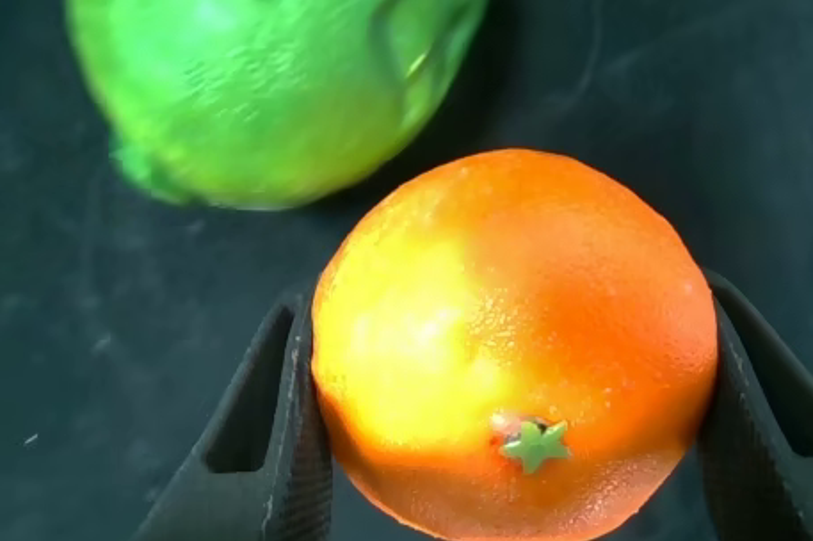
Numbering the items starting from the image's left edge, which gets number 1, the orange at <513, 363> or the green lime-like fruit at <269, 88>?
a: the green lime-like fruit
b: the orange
a
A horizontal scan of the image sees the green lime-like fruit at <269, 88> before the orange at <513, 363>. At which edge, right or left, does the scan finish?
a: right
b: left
a
